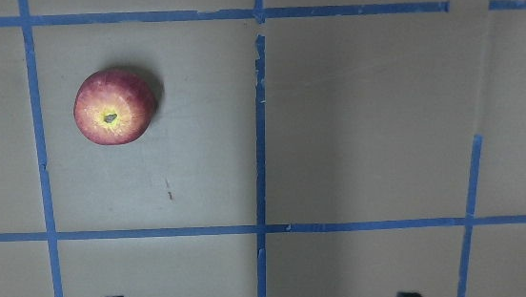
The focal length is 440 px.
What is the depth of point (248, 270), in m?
0.520
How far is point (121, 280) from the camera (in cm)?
52.1
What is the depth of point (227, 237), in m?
0.510
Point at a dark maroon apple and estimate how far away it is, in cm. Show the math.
Pixel: (113, 109)
Edge pixels: (101, 145), (126, 70)
Span in the image = √((126 − 101)² + (145 − 70)²) = 79 px
Real span ≈ 7.5 cm
Distance from the camera = focal length × real span ÷ span in the image = 440 × 7.5 ÷ 79 = 41.8 cm
